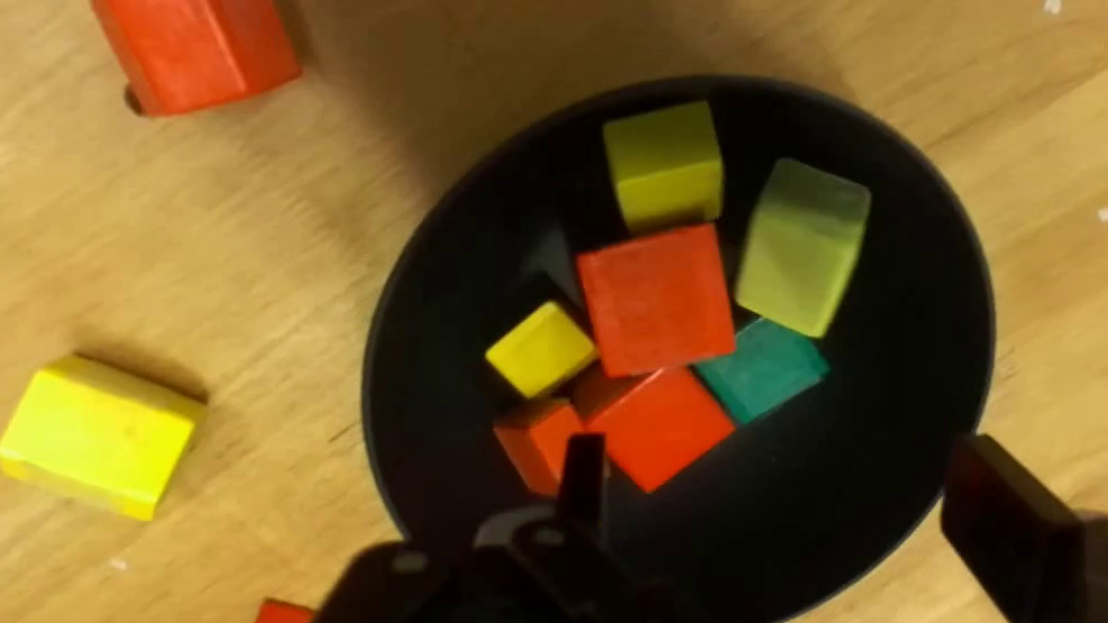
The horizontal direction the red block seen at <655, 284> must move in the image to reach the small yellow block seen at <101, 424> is left.
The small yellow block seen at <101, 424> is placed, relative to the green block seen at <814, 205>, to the left in this shot.
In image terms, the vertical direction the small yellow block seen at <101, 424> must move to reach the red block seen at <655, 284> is up.
